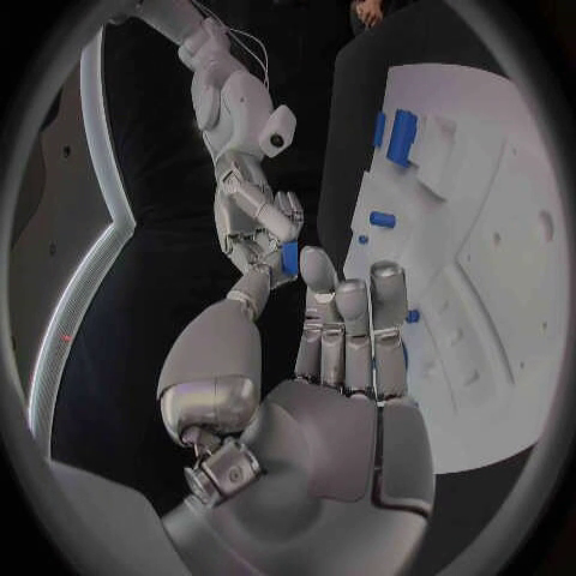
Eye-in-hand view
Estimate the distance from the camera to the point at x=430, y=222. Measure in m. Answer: approx. 0.145 metres
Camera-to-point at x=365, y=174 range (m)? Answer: approx. 0.269 metres
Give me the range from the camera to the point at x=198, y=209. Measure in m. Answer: approx. 1.121 metres
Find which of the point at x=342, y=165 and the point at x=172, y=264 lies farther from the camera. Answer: the point at x=172, y=264
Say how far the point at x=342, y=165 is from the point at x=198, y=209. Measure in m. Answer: approx. 1.151 metres
